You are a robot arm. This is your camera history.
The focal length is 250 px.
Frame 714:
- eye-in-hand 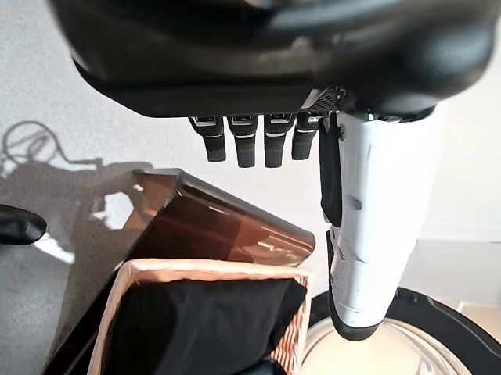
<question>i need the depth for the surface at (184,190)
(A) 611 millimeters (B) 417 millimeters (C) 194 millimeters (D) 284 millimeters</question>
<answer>D</answer>
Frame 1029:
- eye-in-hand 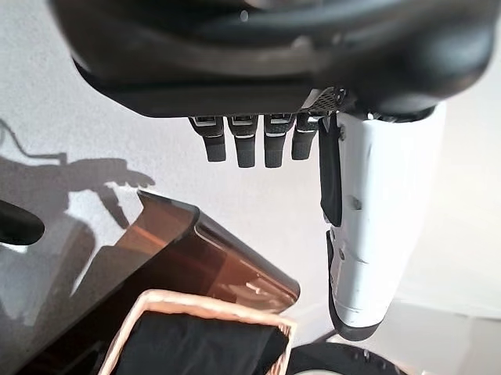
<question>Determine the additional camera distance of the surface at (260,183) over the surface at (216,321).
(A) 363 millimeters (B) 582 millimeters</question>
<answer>B</answer>
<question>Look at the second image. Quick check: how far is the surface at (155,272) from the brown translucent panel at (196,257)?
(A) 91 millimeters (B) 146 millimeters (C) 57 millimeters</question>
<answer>C</answer>
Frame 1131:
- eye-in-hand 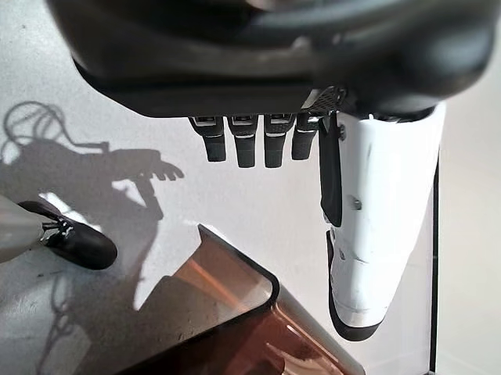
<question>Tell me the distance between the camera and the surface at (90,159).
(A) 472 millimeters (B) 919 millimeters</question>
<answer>A</answer>
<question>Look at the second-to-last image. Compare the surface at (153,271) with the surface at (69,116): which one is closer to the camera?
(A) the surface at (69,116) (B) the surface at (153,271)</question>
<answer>B</answer>
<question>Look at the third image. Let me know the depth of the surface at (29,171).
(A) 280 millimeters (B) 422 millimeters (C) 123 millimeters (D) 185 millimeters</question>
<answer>B</answer>
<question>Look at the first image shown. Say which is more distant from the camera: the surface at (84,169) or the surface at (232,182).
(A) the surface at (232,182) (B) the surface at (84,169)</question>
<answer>A</answer>
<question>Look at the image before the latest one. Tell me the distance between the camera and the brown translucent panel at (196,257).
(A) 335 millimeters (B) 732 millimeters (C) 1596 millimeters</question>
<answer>A</answer>
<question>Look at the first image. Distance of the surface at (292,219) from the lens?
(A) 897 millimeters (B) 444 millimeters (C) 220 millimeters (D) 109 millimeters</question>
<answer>A</answer>
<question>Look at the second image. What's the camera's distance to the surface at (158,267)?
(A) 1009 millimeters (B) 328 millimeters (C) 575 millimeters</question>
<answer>B</answer>
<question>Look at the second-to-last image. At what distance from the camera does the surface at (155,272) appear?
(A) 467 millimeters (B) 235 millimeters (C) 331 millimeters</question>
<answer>C</answer>
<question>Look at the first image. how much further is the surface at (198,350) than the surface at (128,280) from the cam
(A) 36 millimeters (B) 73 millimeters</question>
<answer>A</answer>
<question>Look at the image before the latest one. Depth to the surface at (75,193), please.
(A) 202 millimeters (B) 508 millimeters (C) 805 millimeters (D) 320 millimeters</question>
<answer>B</answer>
